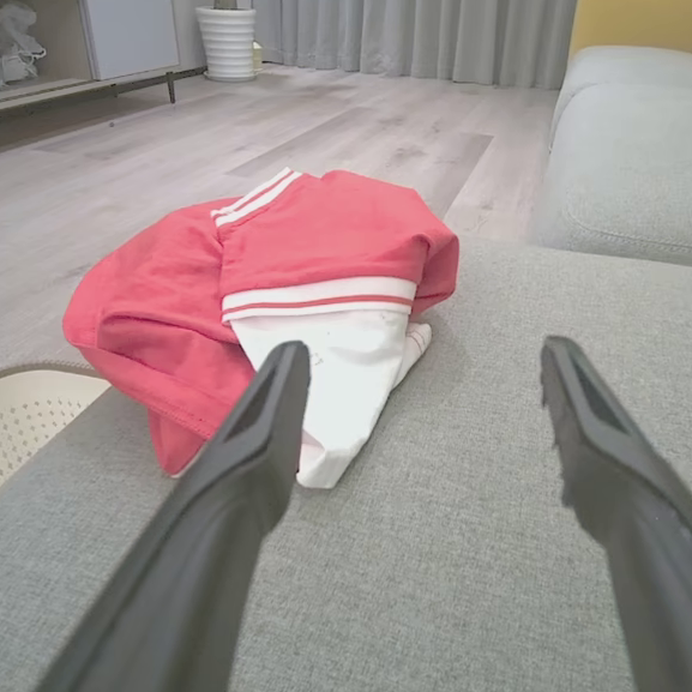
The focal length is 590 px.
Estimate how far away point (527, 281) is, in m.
0.449
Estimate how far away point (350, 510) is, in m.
0.254
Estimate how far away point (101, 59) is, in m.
2.210
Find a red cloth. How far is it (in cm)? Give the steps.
Pixel: (338, 228)
Edges: (112, 383), (408, 190)
Apparent span = sqrt((408 - 112)**2 + (383 - 190)**2) = 353 px
Real span ~ 20.4 cm
Distance from the camera = focal length * real span / apparent span = 590 * 20.4 / 353 = 34.1 cm
